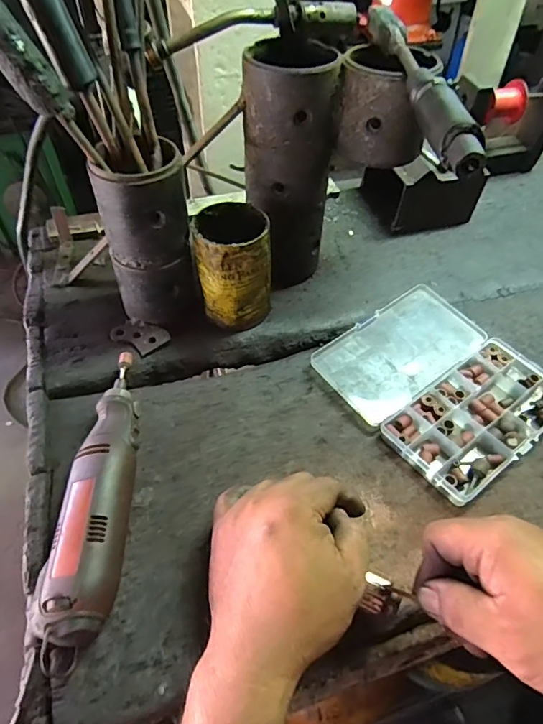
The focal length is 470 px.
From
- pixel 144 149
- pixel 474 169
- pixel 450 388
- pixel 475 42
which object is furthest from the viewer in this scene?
pixel 475 42

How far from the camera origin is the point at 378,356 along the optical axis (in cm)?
49.3

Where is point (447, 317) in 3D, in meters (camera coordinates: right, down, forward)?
(0.197, -0.050, 0.526)

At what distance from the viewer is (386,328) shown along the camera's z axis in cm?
51.2

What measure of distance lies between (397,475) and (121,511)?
0.236 metres

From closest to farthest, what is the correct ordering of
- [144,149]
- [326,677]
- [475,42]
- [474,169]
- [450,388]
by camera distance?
1. [474,169]
2. [326,677]
3. [144,149]
4. [450,388]
5. [475,42]

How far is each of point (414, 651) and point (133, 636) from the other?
0.692 feet

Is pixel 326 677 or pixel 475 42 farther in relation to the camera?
pixel 475 42

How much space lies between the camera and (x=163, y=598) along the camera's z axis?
1.158 feet

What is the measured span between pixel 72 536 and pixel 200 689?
0.445 feet

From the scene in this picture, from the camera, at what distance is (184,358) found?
50.6cm

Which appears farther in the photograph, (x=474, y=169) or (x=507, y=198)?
(x=507, y=198)

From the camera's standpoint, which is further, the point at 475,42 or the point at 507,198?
the point at 475,42

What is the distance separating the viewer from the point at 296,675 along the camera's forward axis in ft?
0.890

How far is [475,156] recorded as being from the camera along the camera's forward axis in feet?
0.955

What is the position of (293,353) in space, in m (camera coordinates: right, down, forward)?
(0.025, -0.010, 0.527)

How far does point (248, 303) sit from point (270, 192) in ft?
0.379

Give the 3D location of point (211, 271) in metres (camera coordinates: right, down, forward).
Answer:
(-0.059, -0.089, 0.465)

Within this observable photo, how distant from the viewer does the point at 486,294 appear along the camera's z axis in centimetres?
56.4

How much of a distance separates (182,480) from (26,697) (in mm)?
177

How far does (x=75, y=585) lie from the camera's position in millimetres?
308

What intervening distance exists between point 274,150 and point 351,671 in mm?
442

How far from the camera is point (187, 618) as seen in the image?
0.345 m
